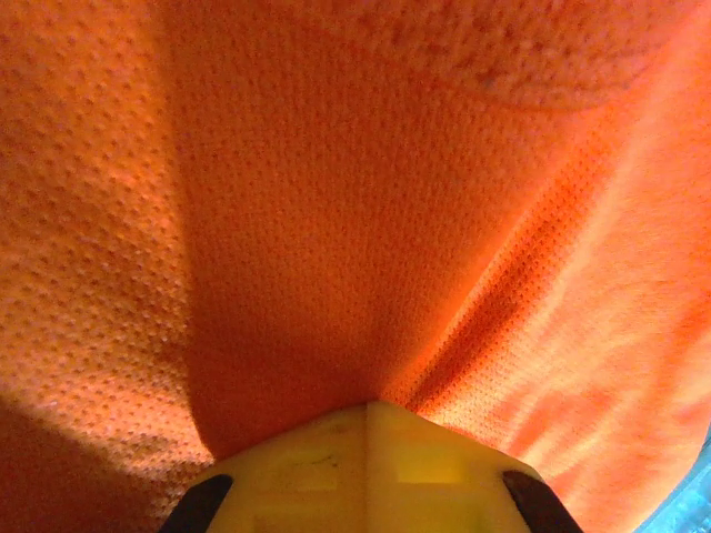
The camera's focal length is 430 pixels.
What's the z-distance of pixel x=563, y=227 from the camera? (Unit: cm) 9 cm.
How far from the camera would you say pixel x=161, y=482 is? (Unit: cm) 8 cm.
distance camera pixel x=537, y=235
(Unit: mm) 94 mm.
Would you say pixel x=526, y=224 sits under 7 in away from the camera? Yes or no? Yes.
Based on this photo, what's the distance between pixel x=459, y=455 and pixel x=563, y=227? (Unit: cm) 5 cm.
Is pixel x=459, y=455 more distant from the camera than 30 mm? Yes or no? Yes.
